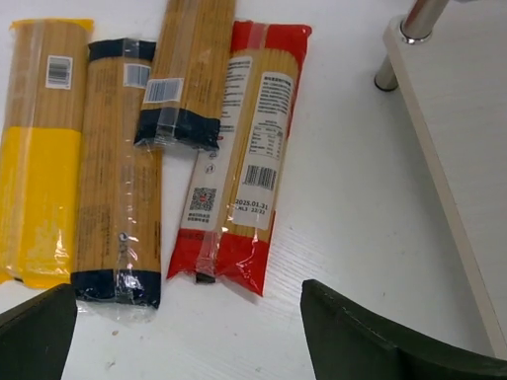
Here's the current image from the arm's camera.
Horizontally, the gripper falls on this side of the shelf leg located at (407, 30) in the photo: left
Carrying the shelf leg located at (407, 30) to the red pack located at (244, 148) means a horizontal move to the left in the frame.
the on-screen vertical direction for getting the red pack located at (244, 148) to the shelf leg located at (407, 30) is up
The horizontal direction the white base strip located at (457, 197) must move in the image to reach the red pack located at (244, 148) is left.
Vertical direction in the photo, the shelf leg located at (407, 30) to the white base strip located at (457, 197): down.
